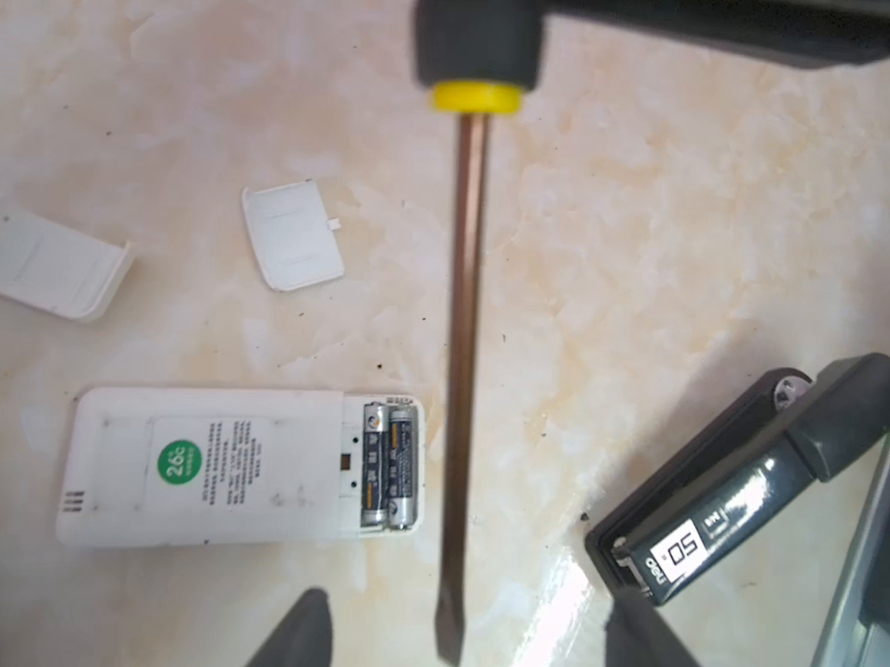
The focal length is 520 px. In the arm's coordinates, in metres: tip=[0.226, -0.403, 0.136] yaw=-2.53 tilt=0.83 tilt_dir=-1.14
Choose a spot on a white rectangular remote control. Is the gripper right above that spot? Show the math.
White rectangular remote control: pixel (196, 464)
Where the gripper would land: (398, 568)
Offset right in the image ≈ -0.077 m
Offset up in the image ≈ 0.036 m
Image right, in the arm's axes = (cos(yaw), sin(yaw)) = (cos(-2.53), sin(-2.53)) = (-0.819, -0.574)
Image up, in the arm's axes = (-sin(yaw), cos(yaw)) = (0.574, -0.819)
Move = offset right · image right + offset up · image up = -0.077 · (-0.819, -0.574) + 0.036 · (0.574, -0.819) = (0.084, 0.015) m
Goal = tip + move = (0.226, -0.403) + (0.084, 0.015) = (0.310, -0.388) m
Length of the move = √(0.084² + 0.015²) = 0.085 m
Lined up (within 0.02 m)? 0.085 ≥ 0.02, so no
